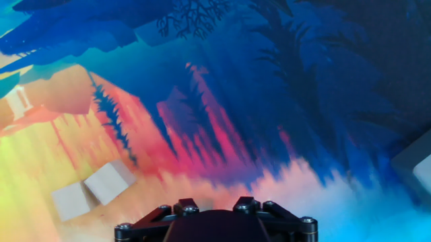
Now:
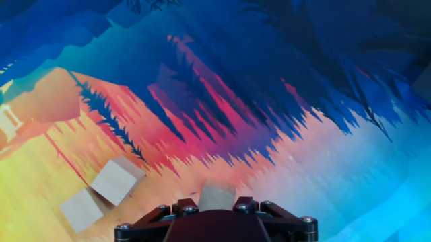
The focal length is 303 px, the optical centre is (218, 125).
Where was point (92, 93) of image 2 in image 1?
[104, 96]
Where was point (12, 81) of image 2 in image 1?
[32, 65]
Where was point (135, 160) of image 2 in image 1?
[130, 166]
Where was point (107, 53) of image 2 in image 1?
[127, 63]
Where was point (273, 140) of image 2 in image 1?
[257, 177]
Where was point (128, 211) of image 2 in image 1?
[112, 210]
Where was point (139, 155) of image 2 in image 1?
[134, 162]
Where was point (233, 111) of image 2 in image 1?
[228, 143]
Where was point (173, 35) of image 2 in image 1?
[191, 64]
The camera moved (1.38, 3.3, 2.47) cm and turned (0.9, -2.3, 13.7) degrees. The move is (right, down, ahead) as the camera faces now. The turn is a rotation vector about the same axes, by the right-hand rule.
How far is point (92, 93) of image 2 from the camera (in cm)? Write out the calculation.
Match in image 1: (104, 96)
Lens distortion: small
Without the rotation = (104, 96) rotated by (-0.9, 2.3, -13.7) degrees = (115, 127)
Shift in y = 127 - 93 = 34 px
Pixels from centre = 127 - 125 = 2 px
Depth = (focal length × move down - pixels from centre × move ahead) / shift = (303 × 3.3 - 2 × 2.47) / 34 = (999.9 - 4.94) / 34 = 994.96 / 34 = 29.3 cm
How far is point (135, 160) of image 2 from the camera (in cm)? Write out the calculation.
Match in image 1: (130, 166)
Lens distortion: small
Without the rotation = (130, 166) rotated by (-0.9, 2.3, -13.7) degrees = (155, 188)
Shift in y = 188 - 160 = 28 px
Pixels from centre = 188 - 125 = 63 px
Depth = (focal length × move down - pixels from centre × move ahead) / shift = (303 × 3.3 - 63 × 2.47) / 28 = (999.9 - 155.61) / 28 = 844.29 / 28 = 30.2 cm
